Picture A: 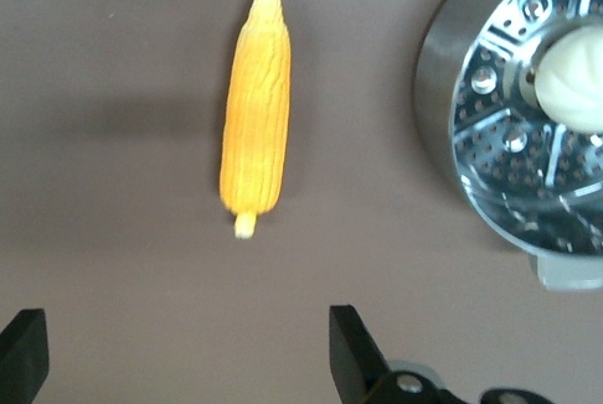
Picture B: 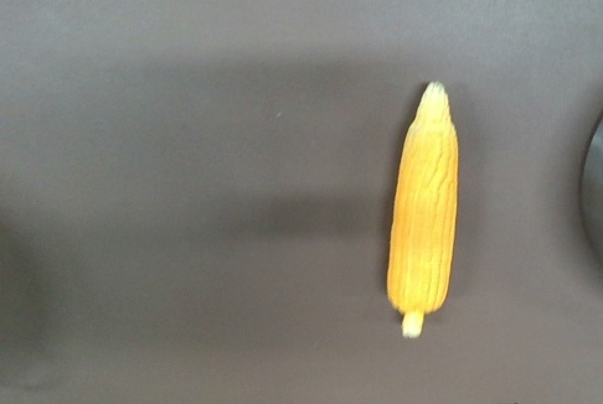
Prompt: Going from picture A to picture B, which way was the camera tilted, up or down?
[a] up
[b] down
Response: [a]

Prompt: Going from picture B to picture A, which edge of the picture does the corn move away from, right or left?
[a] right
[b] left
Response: [a]

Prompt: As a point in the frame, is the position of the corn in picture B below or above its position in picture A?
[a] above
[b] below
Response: [b]

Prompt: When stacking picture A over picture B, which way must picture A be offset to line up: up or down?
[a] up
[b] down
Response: [b]

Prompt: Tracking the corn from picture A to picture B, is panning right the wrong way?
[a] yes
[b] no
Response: [b]

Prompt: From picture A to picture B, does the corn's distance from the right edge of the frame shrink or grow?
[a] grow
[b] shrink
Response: [b]

